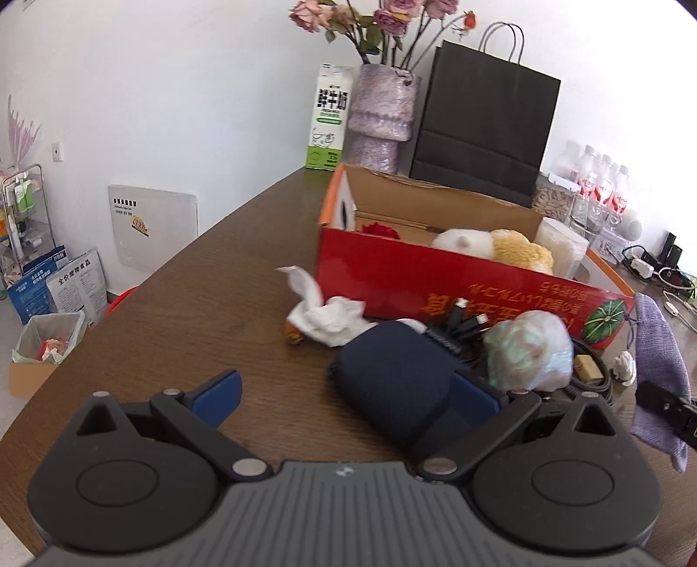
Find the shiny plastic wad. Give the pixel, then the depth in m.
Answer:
[527,349], 0.187 m

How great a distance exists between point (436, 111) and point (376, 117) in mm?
118

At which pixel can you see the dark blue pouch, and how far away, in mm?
[392, 384], 170 mm

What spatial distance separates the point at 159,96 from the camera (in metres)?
0.710

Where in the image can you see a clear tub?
[560, 253]

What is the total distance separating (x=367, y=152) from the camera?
24.23 inches

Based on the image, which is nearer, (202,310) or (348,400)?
(348,400)

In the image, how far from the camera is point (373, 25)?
1.507 ft

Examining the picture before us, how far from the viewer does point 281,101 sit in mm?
684

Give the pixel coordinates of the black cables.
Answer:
(458,325)

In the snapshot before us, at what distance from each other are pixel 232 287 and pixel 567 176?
774mm

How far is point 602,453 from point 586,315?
25.9 centimetres

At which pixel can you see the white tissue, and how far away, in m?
(323,314), 0.215 m

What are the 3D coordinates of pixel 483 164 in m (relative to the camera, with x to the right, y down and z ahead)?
(0.273, -0.254, 0.571)

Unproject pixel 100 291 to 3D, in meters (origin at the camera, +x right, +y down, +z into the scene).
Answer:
(-1.068, -0.002, 1.125)

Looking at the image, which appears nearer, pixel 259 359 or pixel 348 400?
pixel 348 400

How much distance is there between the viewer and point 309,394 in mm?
192

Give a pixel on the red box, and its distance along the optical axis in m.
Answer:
(436,284), 0.237 m

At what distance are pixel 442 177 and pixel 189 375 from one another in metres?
0.582

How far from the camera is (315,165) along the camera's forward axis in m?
0.655

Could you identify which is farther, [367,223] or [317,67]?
[317,67]

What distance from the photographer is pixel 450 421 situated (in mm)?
154

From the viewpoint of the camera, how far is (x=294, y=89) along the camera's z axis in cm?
66.4
